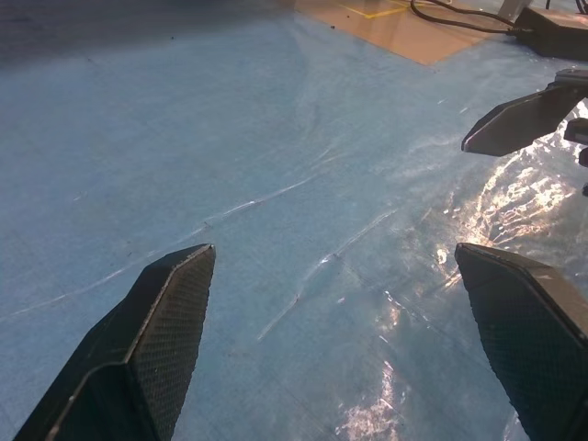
Find which of point x=53, y=221 and point x=217, y=322 lies farther from the camera.
point x=53, y=221
Estimate the distance between the camera and point x=129, y=385. (in millimeters)
60
Who is nearer to the camera, point x=389, y=387 or point x=161, y=286?
point x=161, y=286
For my depth test, please say which of point x=243, y=414 and point x=90, y=292 is the farther object.
point x=90, y=292
Tell me how far it is between point x=90, y=292 and point x=217, y=322. (in millimeters)
62
